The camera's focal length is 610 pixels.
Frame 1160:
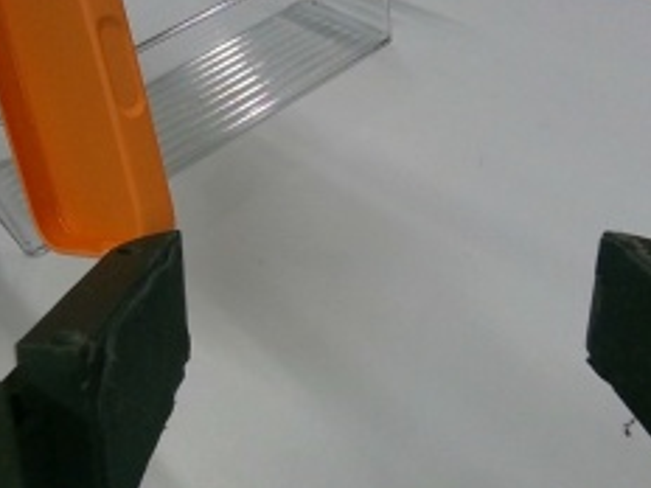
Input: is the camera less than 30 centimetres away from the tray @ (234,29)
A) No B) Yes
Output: A
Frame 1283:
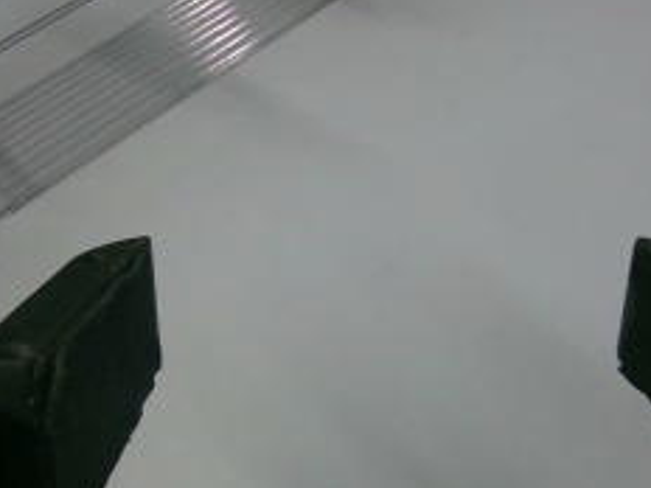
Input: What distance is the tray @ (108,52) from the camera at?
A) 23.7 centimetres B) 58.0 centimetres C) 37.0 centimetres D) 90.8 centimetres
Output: C
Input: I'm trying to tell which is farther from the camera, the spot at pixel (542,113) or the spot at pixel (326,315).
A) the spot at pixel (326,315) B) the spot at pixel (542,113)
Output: B
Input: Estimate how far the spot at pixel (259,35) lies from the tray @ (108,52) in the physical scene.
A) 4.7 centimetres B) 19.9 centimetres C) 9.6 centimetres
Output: C
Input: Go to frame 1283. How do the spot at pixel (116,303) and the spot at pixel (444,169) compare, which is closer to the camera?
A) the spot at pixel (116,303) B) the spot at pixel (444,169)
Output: A
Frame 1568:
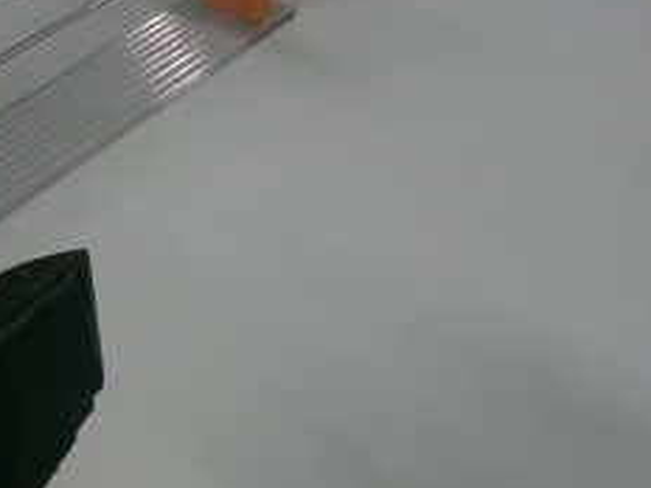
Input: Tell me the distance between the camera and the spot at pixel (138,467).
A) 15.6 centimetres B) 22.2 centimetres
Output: B
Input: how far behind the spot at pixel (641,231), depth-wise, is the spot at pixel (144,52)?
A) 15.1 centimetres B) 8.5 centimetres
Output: A
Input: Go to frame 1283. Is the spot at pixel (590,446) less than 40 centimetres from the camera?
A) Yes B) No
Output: A
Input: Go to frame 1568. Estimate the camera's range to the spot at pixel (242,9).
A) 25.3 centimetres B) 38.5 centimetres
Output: B
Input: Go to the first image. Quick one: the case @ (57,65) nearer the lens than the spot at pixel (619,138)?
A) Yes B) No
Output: A
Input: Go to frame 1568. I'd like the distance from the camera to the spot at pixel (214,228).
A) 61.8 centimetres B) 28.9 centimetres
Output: B
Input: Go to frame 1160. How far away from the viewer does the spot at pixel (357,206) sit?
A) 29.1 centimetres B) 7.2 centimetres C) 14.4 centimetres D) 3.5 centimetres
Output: A
